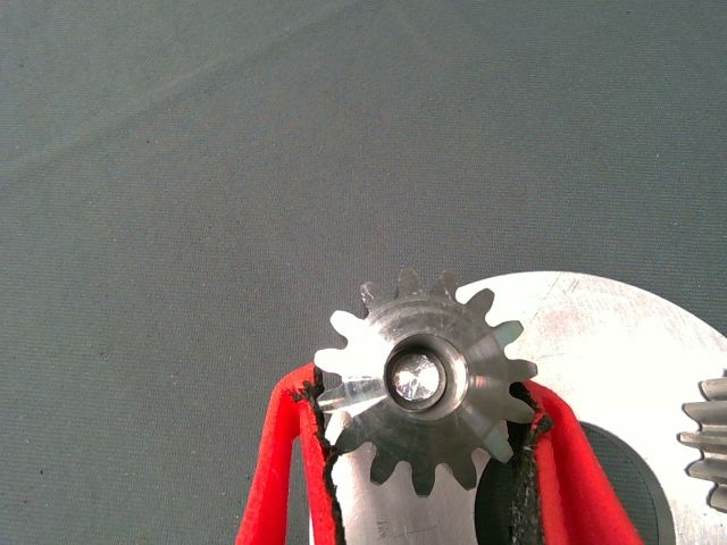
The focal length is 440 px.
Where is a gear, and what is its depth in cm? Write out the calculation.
Pixel: (425, 369)
Endpoints: (342, 349), (523, 423)
Apparent size = √((523 - 342)² + (423 - 349)²) = 196 px
True size ≈ 3.5 cm
Distance from the camera = focal length × true size / apparent size = 440 × 3.5 / 196 = 7.9 cm
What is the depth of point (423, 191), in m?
0.15
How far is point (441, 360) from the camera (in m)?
0.08
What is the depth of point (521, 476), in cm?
7.7
